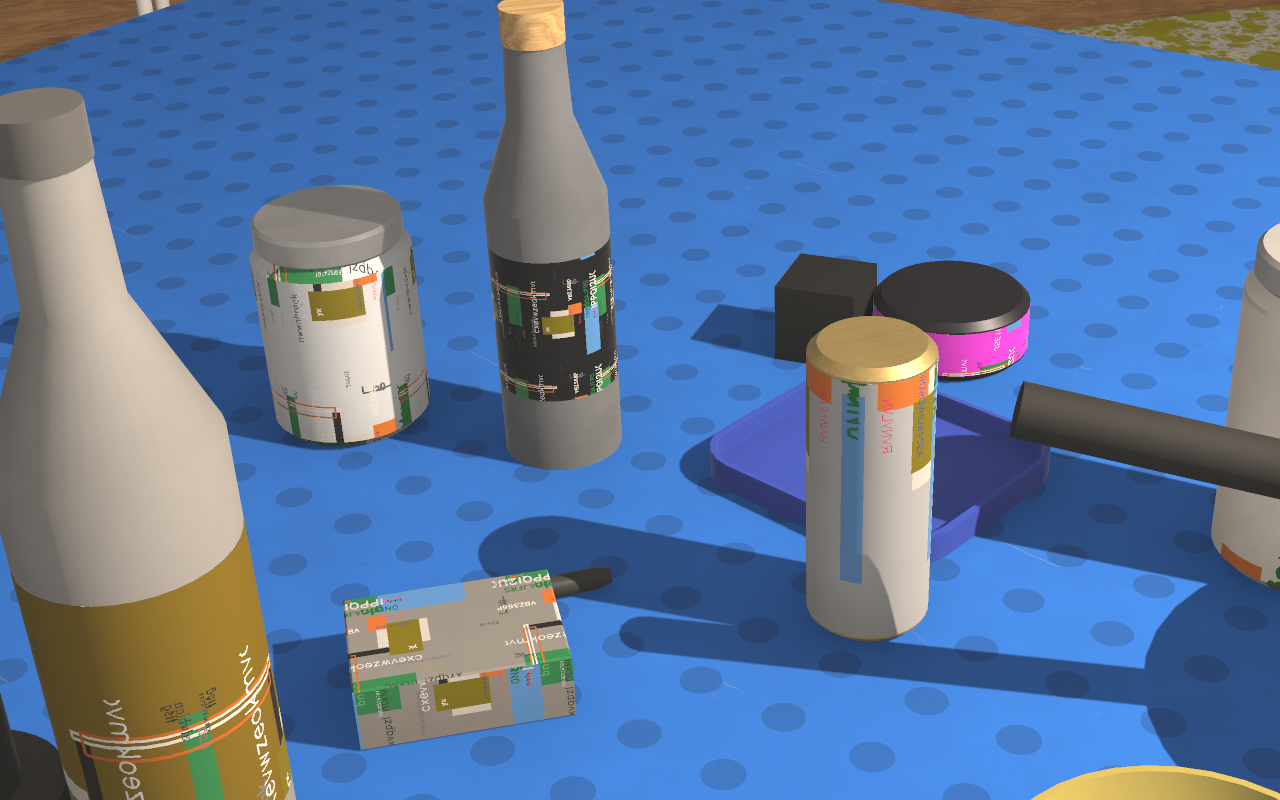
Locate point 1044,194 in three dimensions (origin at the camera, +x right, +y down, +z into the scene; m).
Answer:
(0.265, -0.135, 1.172)

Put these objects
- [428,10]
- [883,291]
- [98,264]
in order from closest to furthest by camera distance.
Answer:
[98,264] < [883,291] < [428,10]

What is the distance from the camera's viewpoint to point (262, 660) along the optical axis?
2.015ft

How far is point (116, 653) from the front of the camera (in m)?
0.57

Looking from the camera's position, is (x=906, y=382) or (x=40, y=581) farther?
(x=906, y=382)

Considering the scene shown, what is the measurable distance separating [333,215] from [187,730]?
14.61 inches

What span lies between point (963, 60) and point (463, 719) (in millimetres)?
851

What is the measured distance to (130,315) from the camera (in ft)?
1.80

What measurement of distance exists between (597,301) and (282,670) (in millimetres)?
232

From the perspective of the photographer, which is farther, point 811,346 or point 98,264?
point 811,346

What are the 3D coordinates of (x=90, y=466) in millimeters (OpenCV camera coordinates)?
(-166, 20, 541)

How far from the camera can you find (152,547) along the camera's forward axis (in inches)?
21.86

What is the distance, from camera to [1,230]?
1200 millimetres

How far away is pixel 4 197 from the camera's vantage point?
1.708 ft

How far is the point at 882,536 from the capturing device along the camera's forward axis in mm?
738

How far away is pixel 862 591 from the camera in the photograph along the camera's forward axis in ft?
2.47

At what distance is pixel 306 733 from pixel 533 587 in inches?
4.39

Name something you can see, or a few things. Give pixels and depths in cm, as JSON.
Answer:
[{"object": "jar", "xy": [339, 314], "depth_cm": 88.8}, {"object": "box", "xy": [457, 659], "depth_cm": 72.3}]
